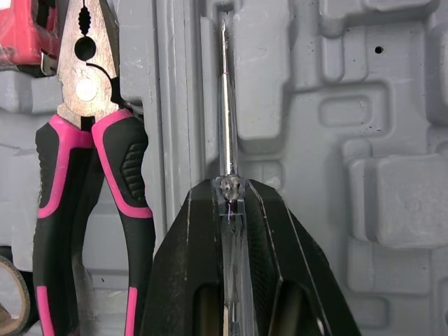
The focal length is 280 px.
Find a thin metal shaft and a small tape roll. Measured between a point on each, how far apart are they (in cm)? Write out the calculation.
Thin metal shaft: at (229, 147), depth ≈ 10.5 cm
Small tape roll: at (12, 323), depth ≈ 12.2 cm
Offset in the image plane ≈ 12.5 cm
Depth offset = 12.2 - 10.5 = 1.7 cm
Total distance = √(offset in the image plane² + depth offset²) = √(12.5² + 1.7²) = 12.6 cm
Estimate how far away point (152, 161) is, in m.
0.105
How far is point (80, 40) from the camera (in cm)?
10.9
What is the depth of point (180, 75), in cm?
10.2
